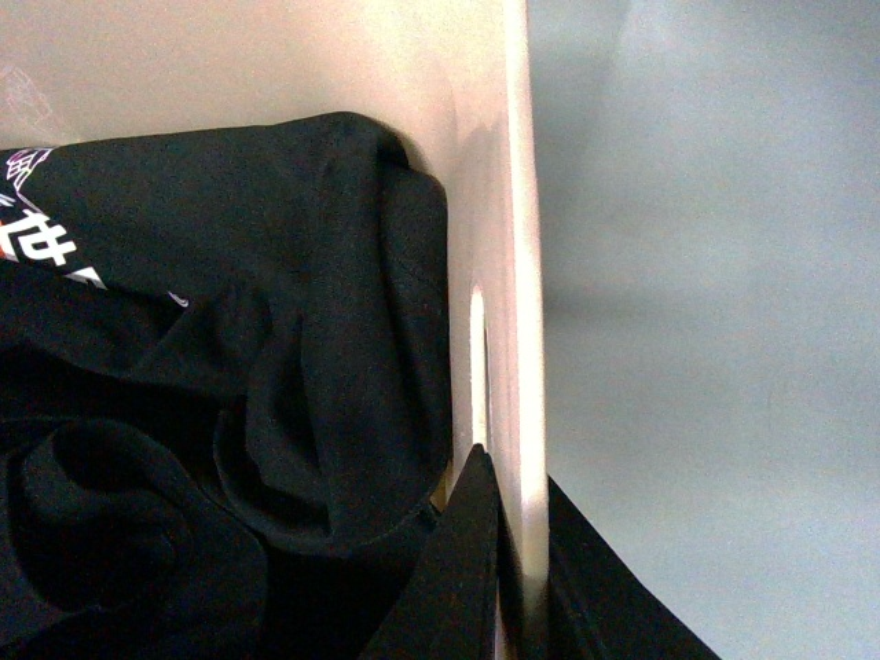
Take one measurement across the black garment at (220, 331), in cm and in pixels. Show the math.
Actual size ≈ 19.3 cm
Endpoints: (215, 131), (228, 617)
Size in pixels = √((228 - 215)² + (617 - 131)²) = 486 px
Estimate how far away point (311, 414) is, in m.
0.173
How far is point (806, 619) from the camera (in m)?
0.310
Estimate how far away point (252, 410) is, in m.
0.216
